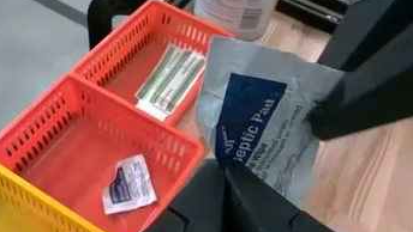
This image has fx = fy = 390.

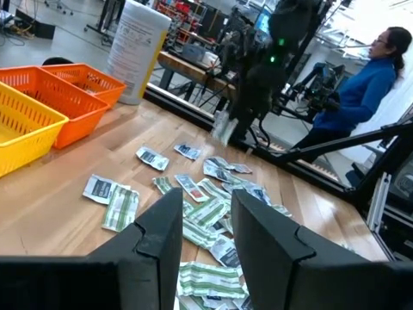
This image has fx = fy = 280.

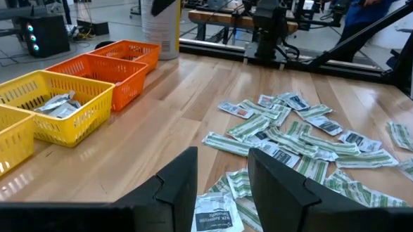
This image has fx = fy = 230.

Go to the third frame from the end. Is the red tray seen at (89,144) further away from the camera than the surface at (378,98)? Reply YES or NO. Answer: YES
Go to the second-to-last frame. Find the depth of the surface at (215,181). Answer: Somewhere near 51.8 cm.
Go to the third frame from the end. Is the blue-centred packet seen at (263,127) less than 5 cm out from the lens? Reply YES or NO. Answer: NO
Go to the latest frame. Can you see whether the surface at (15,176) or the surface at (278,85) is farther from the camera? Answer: The surface at (278,85) lies farther out.
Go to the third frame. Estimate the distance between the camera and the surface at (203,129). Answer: Maybe 37.9 cm.
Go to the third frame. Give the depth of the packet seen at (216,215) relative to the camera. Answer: Somewhere near 23.6 cm.
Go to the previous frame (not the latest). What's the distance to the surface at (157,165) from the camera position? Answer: Depth: 47.0 cm.
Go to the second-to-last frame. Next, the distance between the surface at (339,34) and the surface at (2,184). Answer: I get 428.4 cm.
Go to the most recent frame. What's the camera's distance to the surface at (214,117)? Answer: Estimated at 41.4 cm.
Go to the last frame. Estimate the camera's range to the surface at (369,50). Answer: Around 333.7 cm.
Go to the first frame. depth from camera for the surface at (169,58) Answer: About 46.5 cm from the camera.
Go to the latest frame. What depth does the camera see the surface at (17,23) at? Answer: It's roughly 279.9 cm from the lens.
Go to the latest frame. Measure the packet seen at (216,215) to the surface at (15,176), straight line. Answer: Roughly 23.8 cm in a straight line.
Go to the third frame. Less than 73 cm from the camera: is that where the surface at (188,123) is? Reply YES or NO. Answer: YES
